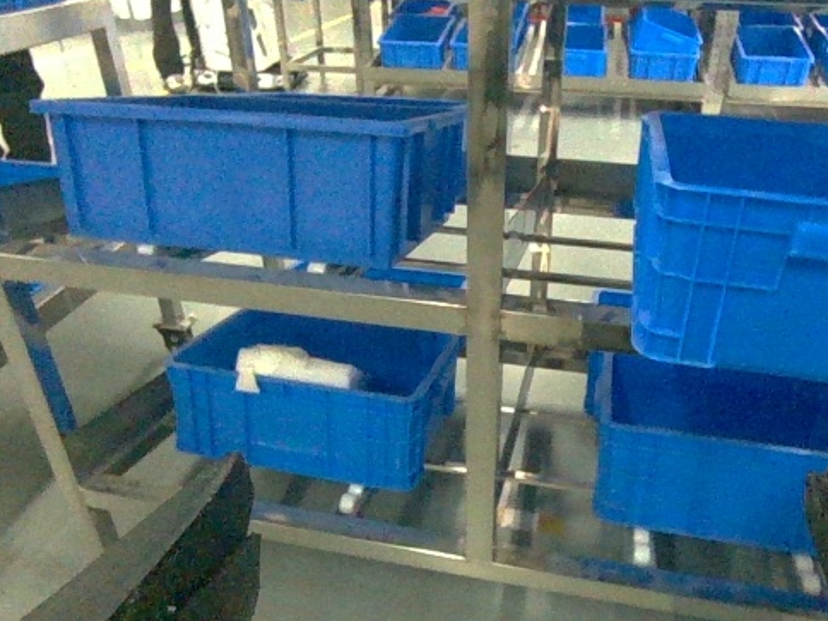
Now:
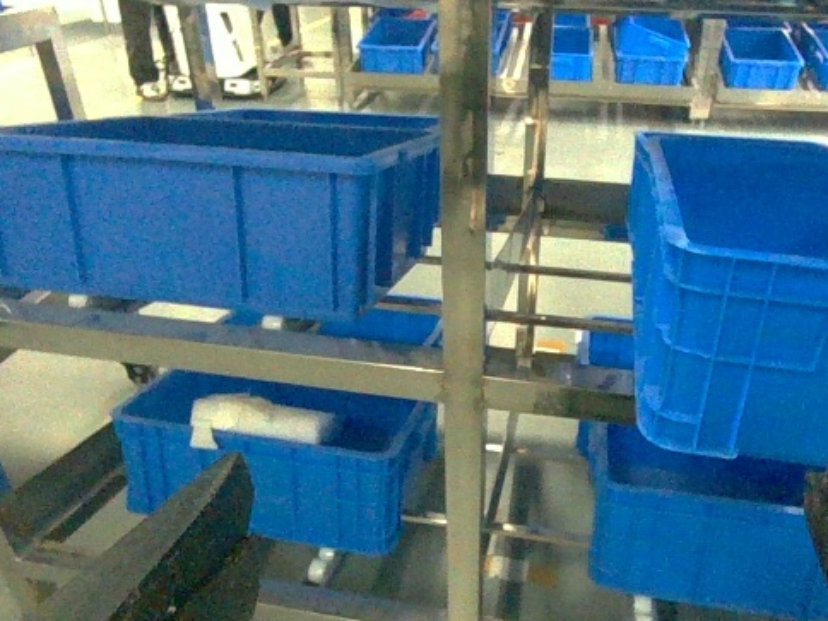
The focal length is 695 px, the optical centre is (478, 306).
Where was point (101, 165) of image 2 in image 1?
[171, 128]
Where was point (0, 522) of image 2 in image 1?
[68, 455]
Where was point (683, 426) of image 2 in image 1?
[669, 340]
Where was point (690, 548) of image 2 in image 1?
[684, 483]
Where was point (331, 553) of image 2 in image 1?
[359, 489]
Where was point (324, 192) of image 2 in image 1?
[364, 152]
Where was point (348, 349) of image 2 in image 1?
[382, 290]
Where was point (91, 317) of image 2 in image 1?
[160, 262]
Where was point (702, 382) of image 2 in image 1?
[684, 300]
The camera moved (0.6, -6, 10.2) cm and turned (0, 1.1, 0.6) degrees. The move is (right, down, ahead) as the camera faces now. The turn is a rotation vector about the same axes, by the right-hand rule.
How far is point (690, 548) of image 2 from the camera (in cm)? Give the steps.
In image 1: (684, 483)
Lens distortion: small
With the camera's turn undone = (684, 483) rotated by (0, -1.1, -0.6) degrees = (671, 480)
Disparity in y = 480 - 548 = -68 px
Pixels from centre = 480 - 306 = 174 px
Depth = (focal length × move down - pixels from centre × move ahead) / disparity = (695 × (-6) - 174 × 10.2) / (-68) = (-4170 - 1774.8) / (-68) = -5944.8 / (-68) = 87.4 cm
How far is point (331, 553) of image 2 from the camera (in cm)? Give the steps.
In image 1: (359, 489)
Lens distortion: small
With the camera's turn undone = (359, 489) rotated by (0, -1.1, -0.6) degrees = (347, 491)
Disparity in y = 491 - 553 = -62 px
Pixels from centre = 491 - 306 = 185 px
Depth = (focal length × move down - pixels from centre × move ahead) / disparity = (695 × (-6) - 185 × 10.2) / (-62) = (-4170 - 1887) / (-62) = -6057 / (-62) = 97.7 cm
